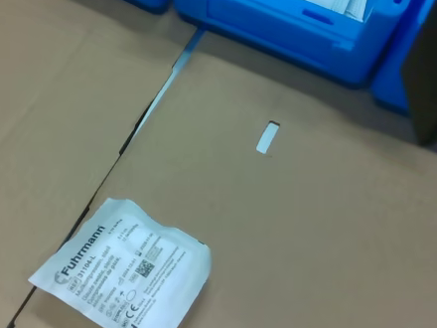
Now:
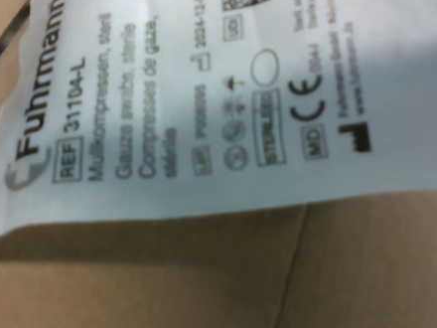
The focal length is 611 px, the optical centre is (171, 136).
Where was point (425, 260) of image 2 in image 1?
out of view
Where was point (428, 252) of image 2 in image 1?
out of view
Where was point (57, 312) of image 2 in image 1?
out of view
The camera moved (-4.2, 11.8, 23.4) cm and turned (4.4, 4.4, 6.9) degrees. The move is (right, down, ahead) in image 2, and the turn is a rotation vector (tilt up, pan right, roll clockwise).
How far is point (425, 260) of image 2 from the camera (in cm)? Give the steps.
Match in image 1: out of view, so can't triangulate
Depth ~ 11.5 cm
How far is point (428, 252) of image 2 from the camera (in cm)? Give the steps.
Match in image 1: out of view, so can't triangulate
Depth ~ 11.6 cm
